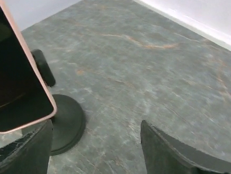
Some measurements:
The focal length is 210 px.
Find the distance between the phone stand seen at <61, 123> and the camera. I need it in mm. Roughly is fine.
350 millimetres
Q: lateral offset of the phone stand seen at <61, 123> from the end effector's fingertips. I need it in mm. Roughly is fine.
62 millimetres to the left
